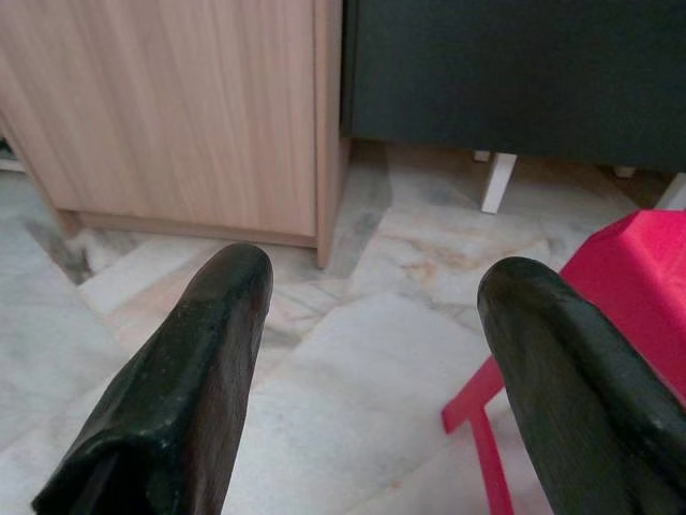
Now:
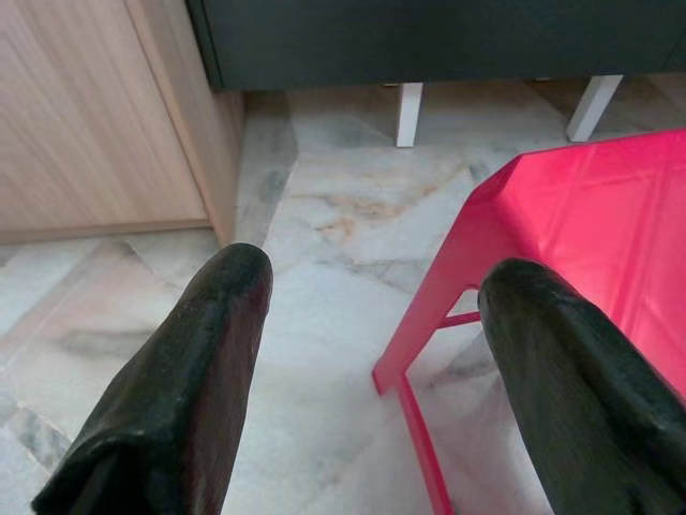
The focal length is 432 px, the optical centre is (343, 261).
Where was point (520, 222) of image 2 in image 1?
[623, 229]
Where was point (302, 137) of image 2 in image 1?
[397, 190]
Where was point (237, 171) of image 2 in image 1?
[339, 207]
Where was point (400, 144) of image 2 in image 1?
[485, 209]
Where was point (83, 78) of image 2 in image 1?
[261, 104]
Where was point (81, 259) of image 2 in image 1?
[198, 254]
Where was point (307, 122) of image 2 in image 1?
[402, 179]
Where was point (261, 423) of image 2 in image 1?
[333, 419]
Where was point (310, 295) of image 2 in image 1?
[390, 320]
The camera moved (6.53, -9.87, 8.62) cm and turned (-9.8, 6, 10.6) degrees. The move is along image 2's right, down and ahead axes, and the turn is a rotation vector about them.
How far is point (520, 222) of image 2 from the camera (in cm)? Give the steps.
Match in image 1: (623, 229)
Lens distortion: small
Corrected for the turn = (623, 229) rotated by (9.8, -6, -10.6) degrees = (555, 111)
Parallax in y = 111 - 222 = -111 px
Pixels from centre = 111 - 261 = -150 px
Depth = (focal length · move down - pixels from centre · move ahead) / parallax = (432 · (-9.87) - (-150) · 8.62) / (-111) = (-4263.84 - (-1293)) / (-111) = -2970.84 / (-111) = 26.8 cm
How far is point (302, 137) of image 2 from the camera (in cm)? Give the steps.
Match in image 1: (397, 190)
Lens distortion: small
Corrected for the turn = (397, 190) rotated by (9.8, -6, -10.6) degrees = (332, 107)
Parallax in x = 332 - 302 = 30 px
Pixels from centre = 332 - 343 = -11 px
Depth = (focal length · move right - pixels from centre · move ahead) / parallax = (432 · 6.53 - (-11) · 8.62) / 30 = (2820.96 - (-94.82)) / 30 = 2915.78 / 30 = 97.2 cm
